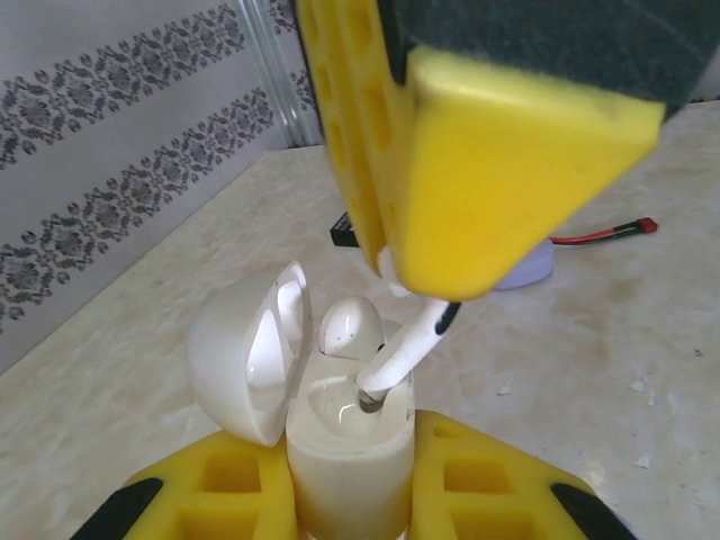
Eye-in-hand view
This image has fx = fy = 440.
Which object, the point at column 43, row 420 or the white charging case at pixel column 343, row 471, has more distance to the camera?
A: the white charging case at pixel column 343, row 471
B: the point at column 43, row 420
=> B
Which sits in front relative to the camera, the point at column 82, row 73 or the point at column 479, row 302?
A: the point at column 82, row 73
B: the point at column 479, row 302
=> B
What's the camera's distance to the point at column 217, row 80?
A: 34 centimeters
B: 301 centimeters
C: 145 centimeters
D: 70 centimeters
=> D
